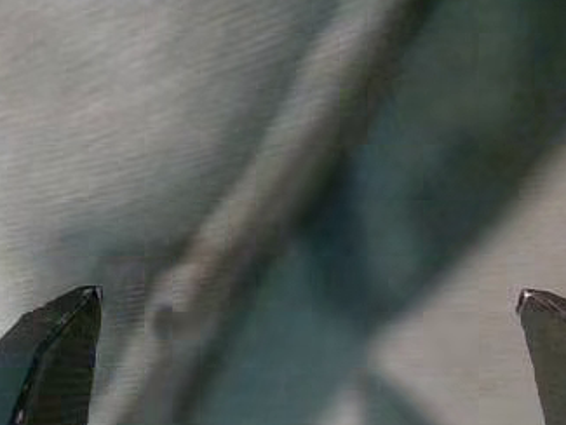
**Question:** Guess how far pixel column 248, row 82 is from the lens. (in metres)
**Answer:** Pixel column 248, row 82 sits about 0.091 m away.

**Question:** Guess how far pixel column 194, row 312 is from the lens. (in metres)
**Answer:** Pixel column 194, row 312 sits about 0.122 m away.

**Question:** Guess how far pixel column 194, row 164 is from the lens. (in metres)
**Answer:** Pixel column 194, row 164 sits about 0.097 m away.

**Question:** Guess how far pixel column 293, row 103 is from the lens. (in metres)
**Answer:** Pixel column 293, row 103 sits about 0.097 m away.

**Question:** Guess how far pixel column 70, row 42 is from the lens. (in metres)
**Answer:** Pixel column 70, row 42 sits about 0.090 m away.

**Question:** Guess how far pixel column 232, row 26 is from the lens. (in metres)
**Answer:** Pixel column 232, row 26 sits about 0.084 m away.

